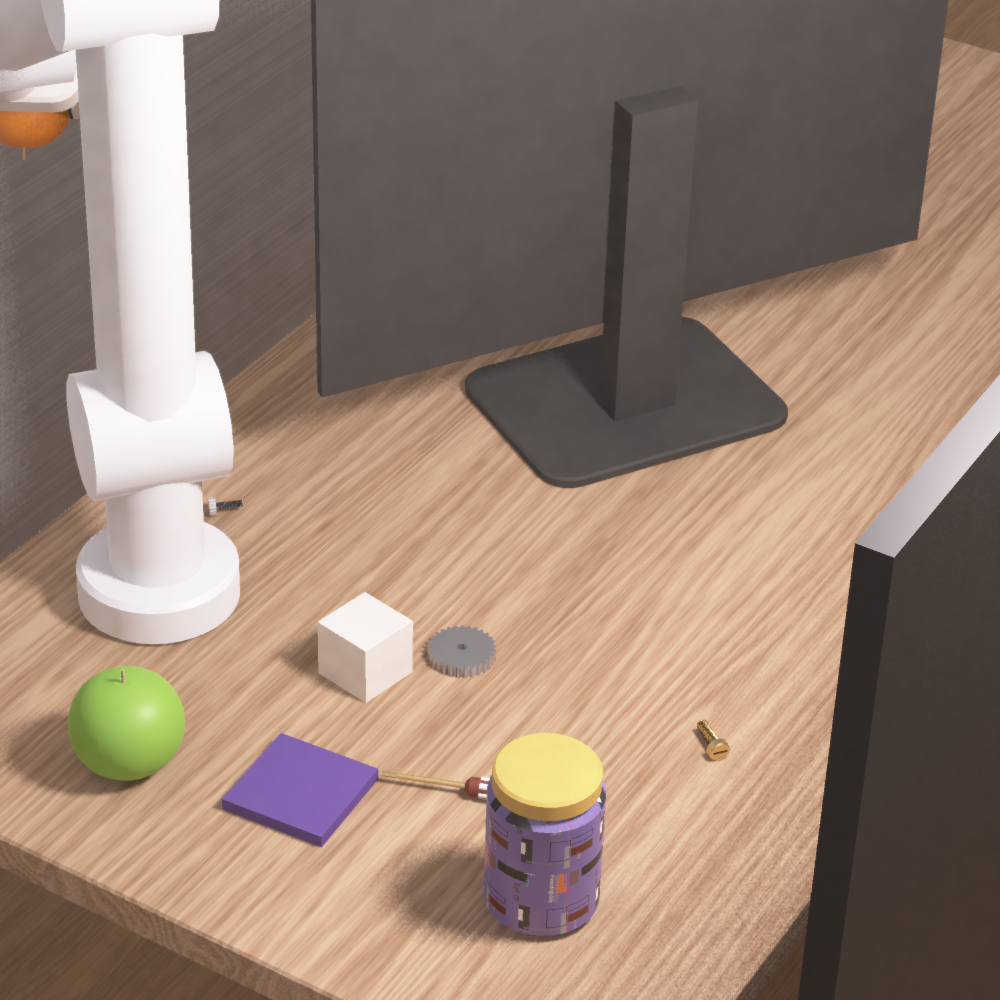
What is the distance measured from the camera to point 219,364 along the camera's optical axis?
2758 mm

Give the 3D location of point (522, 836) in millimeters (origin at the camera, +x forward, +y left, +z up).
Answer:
(1706, -14, -204)

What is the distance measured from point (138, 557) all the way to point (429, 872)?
1.076 feet

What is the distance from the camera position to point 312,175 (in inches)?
109.92

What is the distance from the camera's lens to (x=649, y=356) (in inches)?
85.74

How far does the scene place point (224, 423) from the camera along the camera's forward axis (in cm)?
190.6

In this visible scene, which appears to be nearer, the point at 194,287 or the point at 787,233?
the point at 787,233

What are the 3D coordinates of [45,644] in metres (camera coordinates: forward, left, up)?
(1.978, 0.319, -0.102)

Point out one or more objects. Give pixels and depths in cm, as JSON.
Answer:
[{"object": "gear", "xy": [462, 651], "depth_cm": 196.9}, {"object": "bolt", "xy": [714, 743], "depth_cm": 188.9}]

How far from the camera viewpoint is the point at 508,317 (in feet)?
6.97

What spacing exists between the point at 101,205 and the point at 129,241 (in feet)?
0.10

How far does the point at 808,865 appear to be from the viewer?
1.82m

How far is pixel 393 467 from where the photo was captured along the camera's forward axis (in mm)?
2159

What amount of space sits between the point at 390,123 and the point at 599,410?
1.125 ft

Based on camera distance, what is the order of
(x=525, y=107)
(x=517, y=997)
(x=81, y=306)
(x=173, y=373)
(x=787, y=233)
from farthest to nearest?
(x=81, y=306) → (x=787, y=233) → (x=525, y=107) → (x=173, y=373) → (x=517, y=997)

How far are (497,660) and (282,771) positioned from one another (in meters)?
0.19

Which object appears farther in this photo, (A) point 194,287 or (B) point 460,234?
(A) point 194,287

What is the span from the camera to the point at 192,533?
77.45 inches
